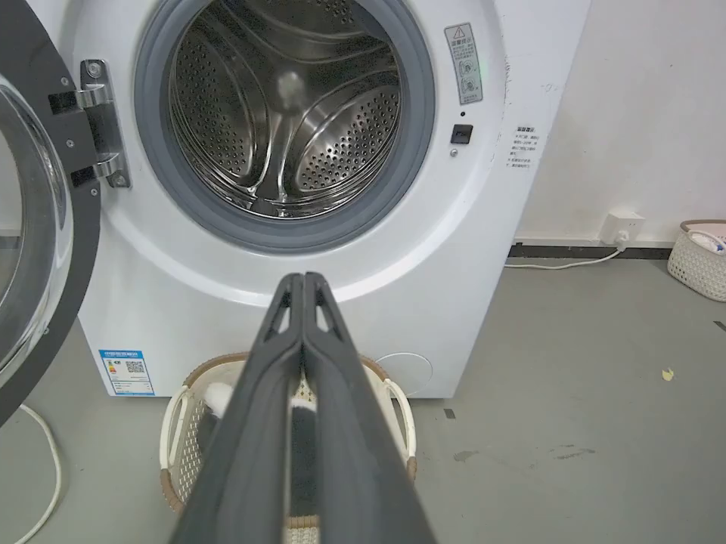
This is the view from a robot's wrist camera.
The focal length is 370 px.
Measured in 3D, the distance from the spot at pixel (599, 413) to the spot at pixel (488, 141) is 59cm.
Relative to the camera, the spot at pixel (488, 141) sits at a depth of 45cm.
In this image, the depth of the spot at pixel (699, 60) is roughly 96cm.
The camera's distance to the spot at pixel (342, 225) comes out to 49cm.
The spot at pixel (455, 409) lies at roughly 71cm from the camera.
Along the camera's viewing axis, the spot at pixel (34, 373) is 33cm out.
The z-distance from the camera to the spot at pixel (606, 73) is 95cm.
